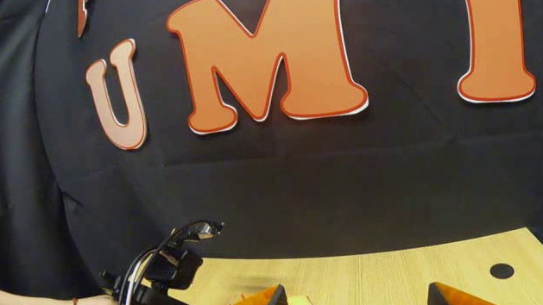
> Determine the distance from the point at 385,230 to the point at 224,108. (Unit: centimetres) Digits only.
43
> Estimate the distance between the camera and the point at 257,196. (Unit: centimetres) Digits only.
58
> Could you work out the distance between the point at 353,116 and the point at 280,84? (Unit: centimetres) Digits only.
14
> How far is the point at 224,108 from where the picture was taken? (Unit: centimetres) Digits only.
52
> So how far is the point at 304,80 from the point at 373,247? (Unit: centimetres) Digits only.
43
